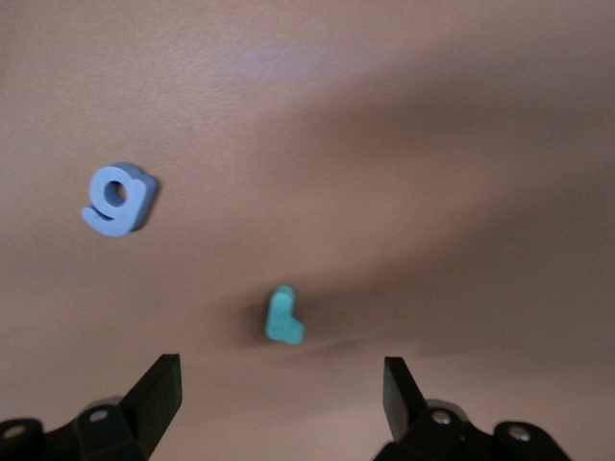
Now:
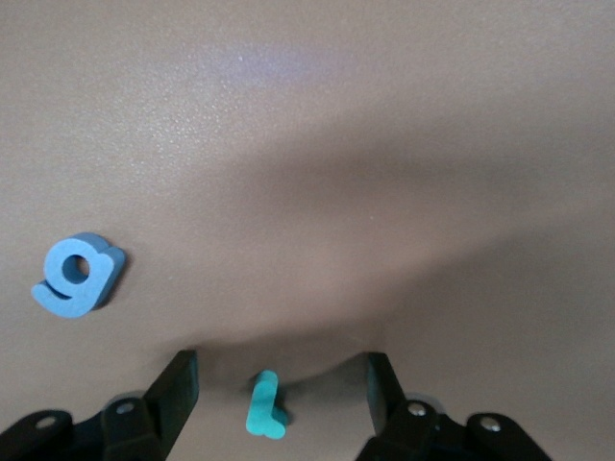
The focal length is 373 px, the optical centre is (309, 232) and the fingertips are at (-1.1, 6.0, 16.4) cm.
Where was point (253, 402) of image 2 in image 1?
[271, 311]
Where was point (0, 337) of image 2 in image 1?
[61, 254]
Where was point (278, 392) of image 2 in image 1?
[295, 305]
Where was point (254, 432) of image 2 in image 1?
[273, 337]
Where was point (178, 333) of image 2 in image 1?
[206, 253]
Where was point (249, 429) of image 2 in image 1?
[268, 334]
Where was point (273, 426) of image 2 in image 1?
[290, 334]
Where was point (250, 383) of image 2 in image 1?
[267, 296]
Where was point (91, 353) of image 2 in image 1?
[134, 269]
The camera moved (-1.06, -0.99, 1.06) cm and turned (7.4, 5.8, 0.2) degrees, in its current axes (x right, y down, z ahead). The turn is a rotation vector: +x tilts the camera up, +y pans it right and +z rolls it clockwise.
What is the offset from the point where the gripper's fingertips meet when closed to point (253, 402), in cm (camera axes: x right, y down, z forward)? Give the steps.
Same point in image 1: (271, 311)
Lens distortion: small
With the camera's turn undone = (271, 311) rotated by (-7.4, -5.8, -0.2) degrees = (230, 365)
Disparity in y = 365 - 402 = -37 px
Pixels from centre = 365 - 232 = 133 px
Depth = (focal length · move down - pixels from centre · move ahead) / disparity = (373 · (-0.99) - 133 · 1.06) / (-37) = (-369.27 - 140.98) / (-37) = -510.25 / (-37) = 13.8 cm
Right of the camera = (x - centre x) · depth / focal length = (253 - 309) · 13.8 / 373 = -2.1 cm
Down from the camera = (y - centre y) · depth / focal length = (402 - 232) · 13.8 / 373 = 6.3 cm
Offset = (right, down, depth) - fingertips = (-2.1, 6.3, 13.8) - (-1.1, 6.0, 16.4) = (-1.0, 0.3, -2.6) cm
Would the fingertips close on that exact spot? maybe
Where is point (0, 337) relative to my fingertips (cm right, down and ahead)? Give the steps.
Same point in image 1: (61, 254)
Lens distortion: small
With the camera's turn undone = (61, 254) rotated by (-7.4, -5.8, -0.2) degrees = (-2, 308)
Disparity in y = 308 - 337 = -29 px
Pixels from centre = 308 - 232 = 76 px
Depth = (focal length · move down - pixels from centre · move ahead) / disparity = (373 · (-0.99) - 76 · 1.06) / (-29) = (-369.27 - 80.56) / (-29) = -449.83 / (-29) = 15.5 cm
Right of the camera ≈ -13.0 cm
Down from the camera ≈ 4.4 cm
Offset = (right, down, depth) - fingertips = (-13.0, 4.4, 15.5) - (-1.1, 6.0, 16.4) = (-11.9, -1.6, -0.9) cm
Would the fingertips close on that exact spot? no
